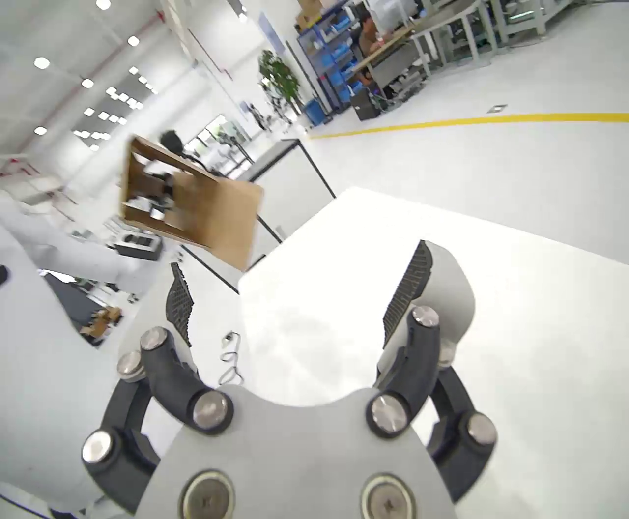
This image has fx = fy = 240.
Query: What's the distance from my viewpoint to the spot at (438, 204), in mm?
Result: Close to 1593 millimeters.
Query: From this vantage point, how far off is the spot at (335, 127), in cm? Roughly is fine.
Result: Roughly 478 centimeters from the viewpoint.
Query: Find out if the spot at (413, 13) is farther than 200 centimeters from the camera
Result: yes
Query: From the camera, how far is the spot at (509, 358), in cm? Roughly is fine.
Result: Its depth is about 29 centimeters.
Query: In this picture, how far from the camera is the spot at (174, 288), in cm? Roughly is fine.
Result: About 10 centimeters from the camera.
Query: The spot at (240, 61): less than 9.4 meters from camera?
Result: yes
